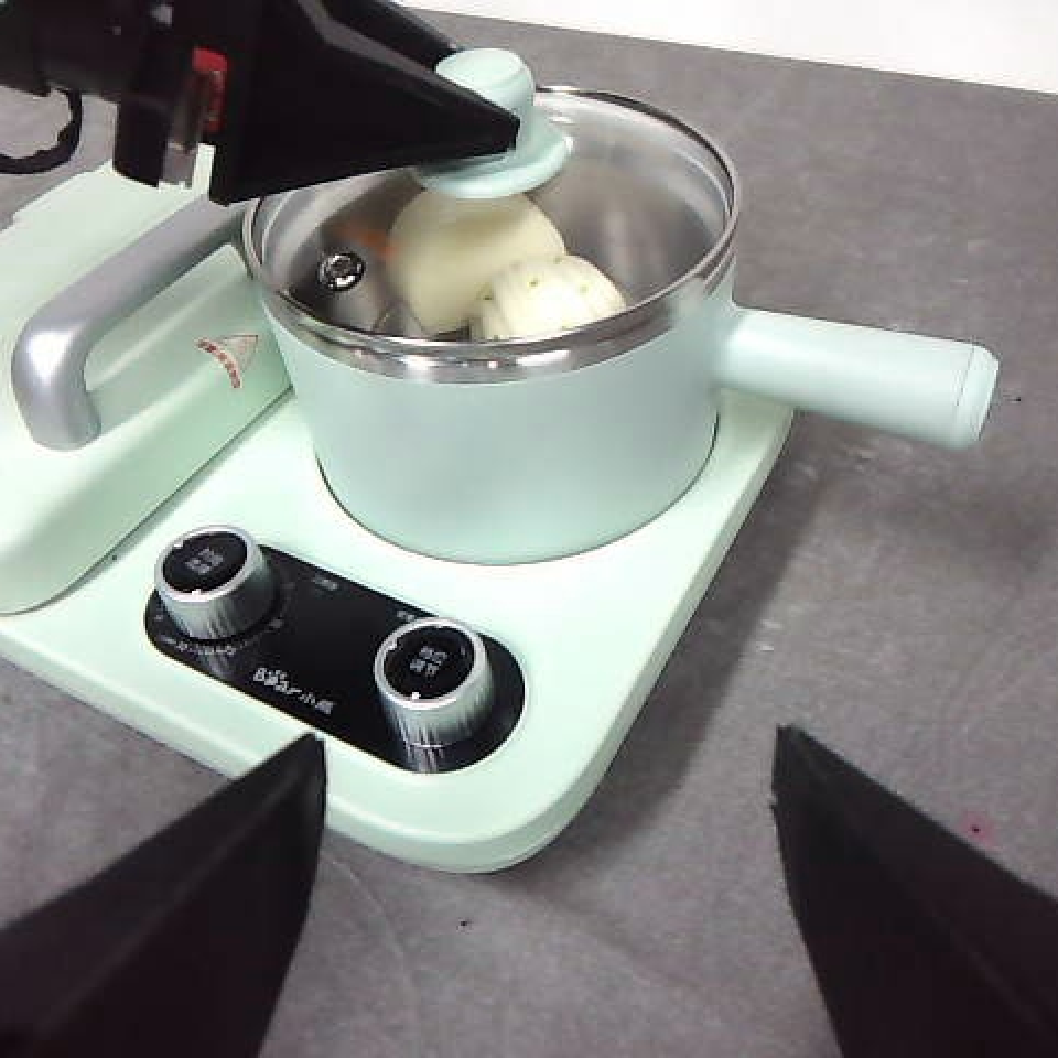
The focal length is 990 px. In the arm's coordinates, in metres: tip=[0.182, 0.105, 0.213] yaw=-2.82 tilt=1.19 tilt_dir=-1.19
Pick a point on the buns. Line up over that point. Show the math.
Buns: at (486, 274)
Spot straight below the gripper: below the image
Offset right in the image ≈ -0.031 m
Offset up in the image ≈ 0.248 m
Image right, in the arm's axes = (cos(yaw), sin(yaw)) = (cos(-2.82), sin(-2.82)) = (-0.949, -0.316)
Image up, in the arm's axes = (-sin(yaw), cos(yaw)) = (0.316, -0.949)
Move = offset right · image right + offset up · image up = -0.031 · (-0.949, -0.316) + 0.248 · (0.316, -0.949) = (0.108, -0.226) m
New position = tip + move = (0.182, 0.105) + (0.108, -0.226) = (0.290, -0.121) m
Distance to move = √(0.108² + (-0.226)²) = 0.250 m
Lined up before moving (within 0.02 m)? 0.250 ≥ 0.02, so no
